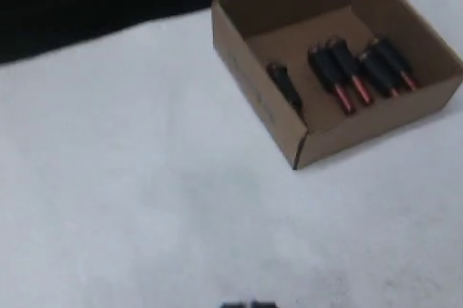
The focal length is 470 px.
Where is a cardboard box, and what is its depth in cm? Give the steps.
Position in the image: (256, 32)
Edge pixels: (242, 90), (421, 16)
Size in pixels = √((421 − 242)² + (90 − 16)²) = 194 px
Actual size ≈ 19.1 cm
Distance = focal length × actual size / size in pixels = 470 × 19.1 / 194 = 46.3 cm
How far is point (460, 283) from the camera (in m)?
0.38
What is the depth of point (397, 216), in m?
0.41
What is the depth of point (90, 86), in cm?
44.1
